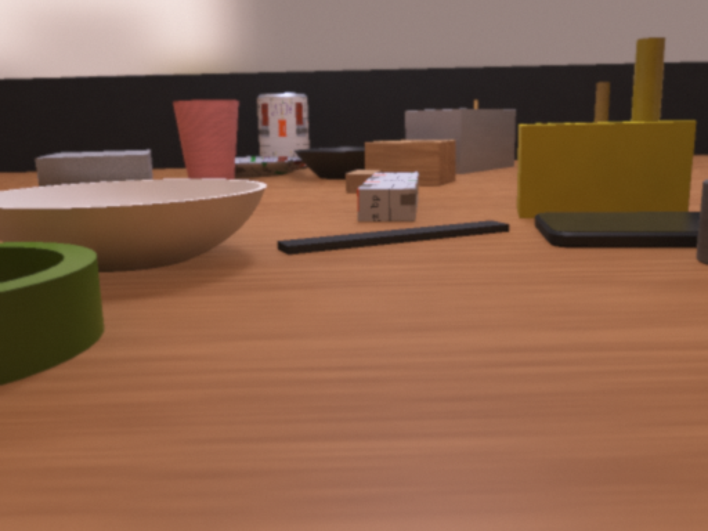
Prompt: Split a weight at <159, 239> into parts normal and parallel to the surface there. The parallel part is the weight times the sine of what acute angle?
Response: 47°.

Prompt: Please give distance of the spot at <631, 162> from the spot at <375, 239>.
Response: 18 cm.

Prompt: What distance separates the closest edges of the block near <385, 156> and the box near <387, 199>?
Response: 11 cm.

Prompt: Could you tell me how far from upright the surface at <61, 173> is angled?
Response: 0°.

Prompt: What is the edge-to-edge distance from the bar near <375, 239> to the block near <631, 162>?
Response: 5 cm.

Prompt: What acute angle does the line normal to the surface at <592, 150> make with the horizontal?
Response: 0°.

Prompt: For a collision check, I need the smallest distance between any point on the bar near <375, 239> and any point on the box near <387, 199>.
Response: 5 cm.

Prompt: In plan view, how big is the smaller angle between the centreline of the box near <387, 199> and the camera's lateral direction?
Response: 84°.

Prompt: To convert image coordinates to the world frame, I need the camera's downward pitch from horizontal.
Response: 12°.

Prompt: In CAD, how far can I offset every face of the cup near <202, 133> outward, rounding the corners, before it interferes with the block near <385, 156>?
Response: 17 cm.

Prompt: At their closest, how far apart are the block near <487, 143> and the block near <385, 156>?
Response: 9 cm.

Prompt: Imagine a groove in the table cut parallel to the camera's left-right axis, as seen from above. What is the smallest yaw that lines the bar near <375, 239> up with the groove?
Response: 24°.

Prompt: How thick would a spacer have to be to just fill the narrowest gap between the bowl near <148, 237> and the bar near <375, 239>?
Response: 2 cm.

